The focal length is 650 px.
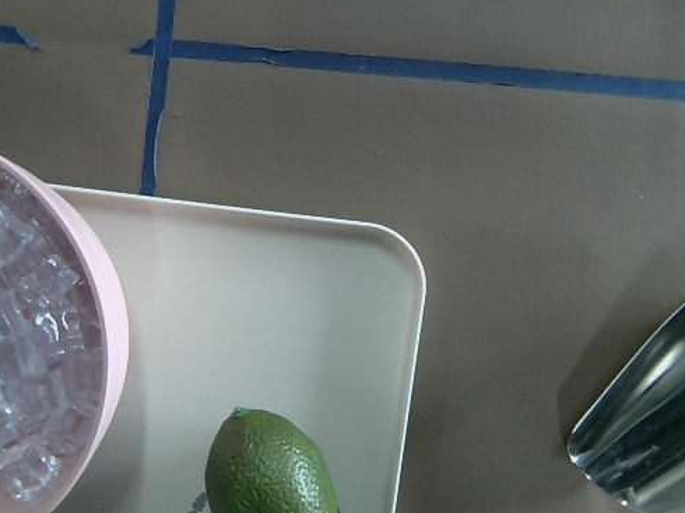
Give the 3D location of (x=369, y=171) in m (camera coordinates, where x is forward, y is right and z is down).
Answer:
(0.363, 0.015, -0.048)

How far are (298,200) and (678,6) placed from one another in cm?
22.3

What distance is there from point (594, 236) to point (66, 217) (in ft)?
0.88

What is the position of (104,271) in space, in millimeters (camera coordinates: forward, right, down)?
(300, -113, 7)

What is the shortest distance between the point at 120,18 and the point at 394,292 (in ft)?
0.73

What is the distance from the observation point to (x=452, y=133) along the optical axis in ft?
1.18

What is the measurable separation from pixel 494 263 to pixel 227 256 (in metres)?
0.15

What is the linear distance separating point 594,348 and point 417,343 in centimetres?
9.6

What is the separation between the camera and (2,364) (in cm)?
32.3

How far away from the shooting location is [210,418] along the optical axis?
37.3 cm

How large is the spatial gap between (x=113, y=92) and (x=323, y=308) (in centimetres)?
17.5

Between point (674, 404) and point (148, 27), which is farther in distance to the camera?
point (148, 27)

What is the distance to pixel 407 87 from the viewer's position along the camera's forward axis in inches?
14.17

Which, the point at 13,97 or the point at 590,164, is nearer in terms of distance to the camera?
the point at 590,164

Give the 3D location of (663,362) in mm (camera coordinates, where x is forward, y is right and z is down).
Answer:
(333, 161, 54)

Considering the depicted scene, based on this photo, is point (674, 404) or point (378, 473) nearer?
point (674, 404)

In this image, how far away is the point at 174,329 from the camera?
373mm

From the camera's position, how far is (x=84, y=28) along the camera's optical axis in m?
0.37

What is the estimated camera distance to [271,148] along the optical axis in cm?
36.7

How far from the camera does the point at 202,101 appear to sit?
1.211 feet

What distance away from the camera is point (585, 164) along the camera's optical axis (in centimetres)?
35.5
